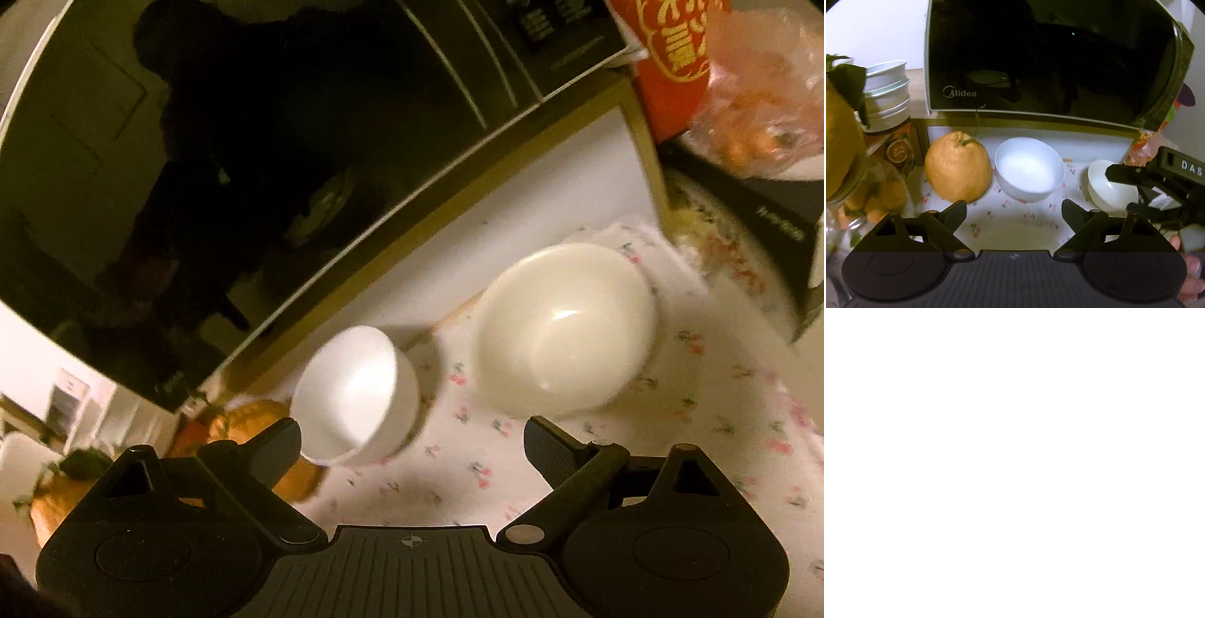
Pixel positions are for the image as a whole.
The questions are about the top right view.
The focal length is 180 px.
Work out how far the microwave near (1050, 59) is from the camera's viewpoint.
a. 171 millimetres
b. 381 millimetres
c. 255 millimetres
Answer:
a
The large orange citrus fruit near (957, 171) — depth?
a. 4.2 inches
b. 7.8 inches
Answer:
b
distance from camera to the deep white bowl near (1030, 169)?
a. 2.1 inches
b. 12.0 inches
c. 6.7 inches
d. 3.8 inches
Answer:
b
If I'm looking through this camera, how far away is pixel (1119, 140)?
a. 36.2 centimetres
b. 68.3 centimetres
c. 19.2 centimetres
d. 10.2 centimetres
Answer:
a
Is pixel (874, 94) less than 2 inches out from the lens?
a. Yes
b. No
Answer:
b
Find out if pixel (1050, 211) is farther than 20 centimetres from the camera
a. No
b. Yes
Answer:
b
